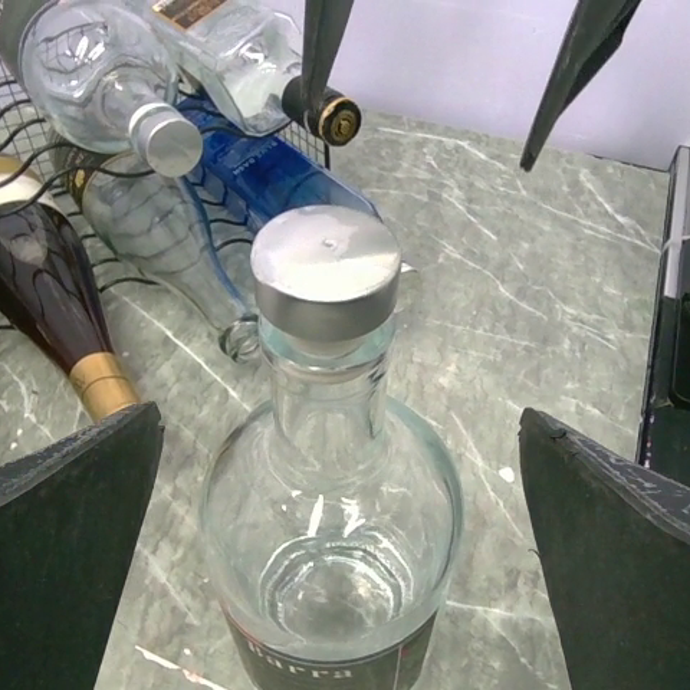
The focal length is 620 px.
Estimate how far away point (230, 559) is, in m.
0.192
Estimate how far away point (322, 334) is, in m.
0.132
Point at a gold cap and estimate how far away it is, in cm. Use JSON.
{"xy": [99, 381], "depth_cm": 33.9}
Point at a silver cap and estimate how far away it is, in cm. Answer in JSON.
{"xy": [325, 250], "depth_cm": 13.6}
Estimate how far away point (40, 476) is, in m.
0.096
